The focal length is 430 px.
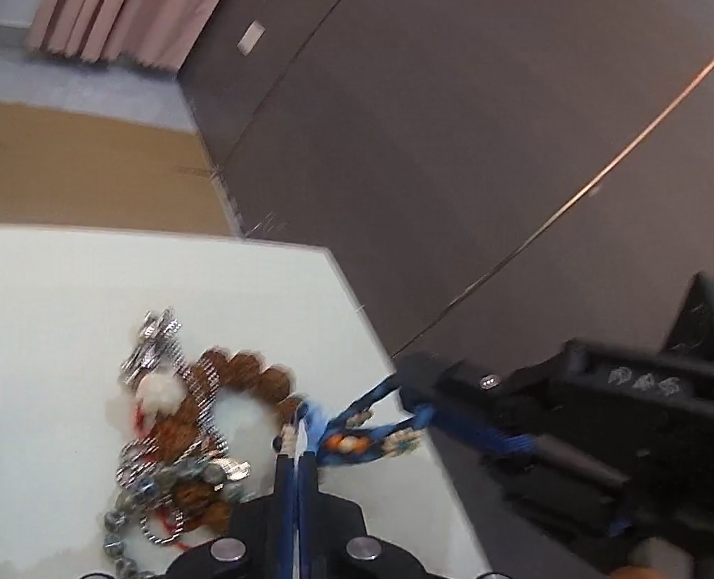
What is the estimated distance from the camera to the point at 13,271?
0.543ft

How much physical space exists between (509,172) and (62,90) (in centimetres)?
128.0

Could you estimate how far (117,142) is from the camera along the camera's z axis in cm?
101.8

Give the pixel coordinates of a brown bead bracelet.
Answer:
(247, 365)

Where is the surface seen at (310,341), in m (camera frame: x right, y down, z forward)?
(-0.029, 0.033, 0.273)

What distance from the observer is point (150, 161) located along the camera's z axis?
1.048 m

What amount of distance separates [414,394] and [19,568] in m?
0.164

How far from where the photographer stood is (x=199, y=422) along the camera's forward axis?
16.3cm

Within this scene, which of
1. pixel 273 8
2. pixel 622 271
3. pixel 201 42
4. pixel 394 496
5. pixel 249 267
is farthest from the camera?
pixel 201 42

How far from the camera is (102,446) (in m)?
0.147

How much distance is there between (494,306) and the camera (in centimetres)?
62.8

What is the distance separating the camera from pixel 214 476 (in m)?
0.141

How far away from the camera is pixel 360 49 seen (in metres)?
0.844

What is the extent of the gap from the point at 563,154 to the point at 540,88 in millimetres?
121

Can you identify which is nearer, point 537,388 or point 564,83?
point 537,388

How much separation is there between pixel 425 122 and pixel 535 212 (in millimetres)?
266

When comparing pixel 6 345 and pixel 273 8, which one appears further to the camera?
pixel 273 8

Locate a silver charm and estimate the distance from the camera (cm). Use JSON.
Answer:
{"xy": [155, 338], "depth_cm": 18.7}

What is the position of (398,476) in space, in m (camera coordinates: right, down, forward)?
(0.028, 0.111, 0.242)
